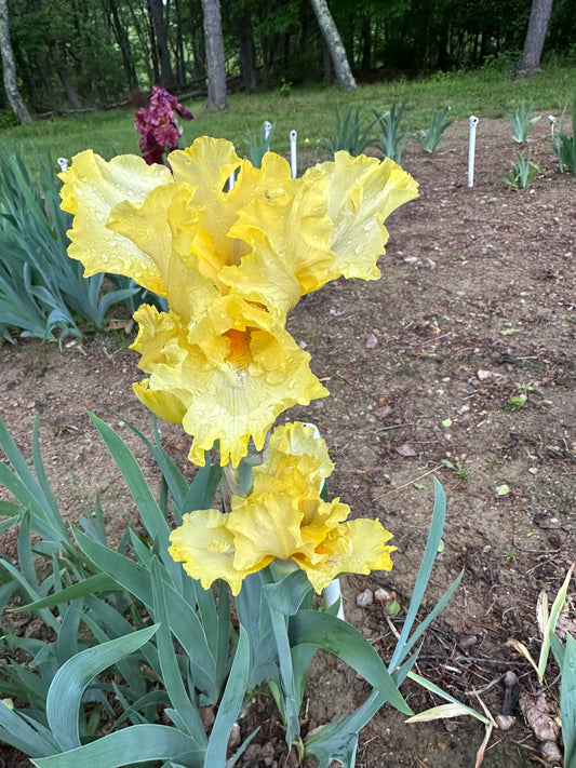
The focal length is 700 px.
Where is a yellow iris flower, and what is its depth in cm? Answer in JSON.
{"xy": [226, 272], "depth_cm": 28.9}
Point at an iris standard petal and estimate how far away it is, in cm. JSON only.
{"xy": [96, 209], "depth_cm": 32.1}
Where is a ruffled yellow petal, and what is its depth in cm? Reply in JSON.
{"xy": [226, 374], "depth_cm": 29.9}
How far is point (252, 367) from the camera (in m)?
0.305
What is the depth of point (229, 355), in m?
0.306
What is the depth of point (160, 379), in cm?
28.9
